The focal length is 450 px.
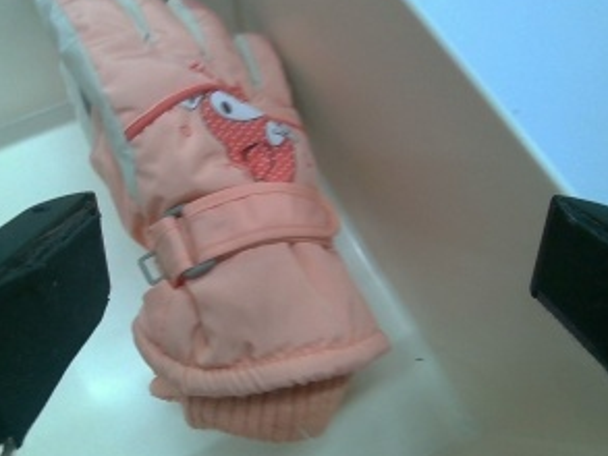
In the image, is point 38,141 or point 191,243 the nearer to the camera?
point 191,243

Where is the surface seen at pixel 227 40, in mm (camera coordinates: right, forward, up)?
(-36, 205, 87)

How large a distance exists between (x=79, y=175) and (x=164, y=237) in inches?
5.23

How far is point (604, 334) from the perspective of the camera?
0.08 m

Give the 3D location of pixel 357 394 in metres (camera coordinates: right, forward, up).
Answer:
(0.026, 0.221, -0.081)

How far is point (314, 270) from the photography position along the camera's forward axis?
15.7 cm

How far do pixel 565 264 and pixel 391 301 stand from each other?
0.16 metres

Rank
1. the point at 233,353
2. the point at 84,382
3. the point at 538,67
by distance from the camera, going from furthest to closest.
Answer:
the point at 538,67
the point at 84,382
the point at 233,353

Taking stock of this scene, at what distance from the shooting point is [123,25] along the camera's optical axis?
0.586 feet

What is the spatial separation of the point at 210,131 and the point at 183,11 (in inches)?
3.00

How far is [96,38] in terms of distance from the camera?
17.3 centimetres

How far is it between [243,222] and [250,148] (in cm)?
3.3

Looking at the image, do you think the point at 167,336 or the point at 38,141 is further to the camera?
the point at 38,141

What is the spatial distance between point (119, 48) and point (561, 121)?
10.50 inches

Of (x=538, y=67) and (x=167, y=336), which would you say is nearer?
(x=167, y=336)

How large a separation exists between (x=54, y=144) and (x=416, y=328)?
22.9 centimetres

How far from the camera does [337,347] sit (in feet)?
0.49

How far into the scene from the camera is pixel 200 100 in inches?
6.66

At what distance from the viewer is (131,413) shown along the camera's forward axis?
0.21 m

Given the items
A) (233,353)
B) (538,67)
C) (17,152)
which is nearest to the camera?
(233,353)

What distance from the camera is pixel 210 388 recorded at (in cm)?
14.1

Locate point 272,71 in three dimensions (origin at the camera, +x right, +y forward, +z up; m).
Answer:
(-0.015, 0.215, 0.076)

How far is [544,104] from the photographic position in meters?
0.30
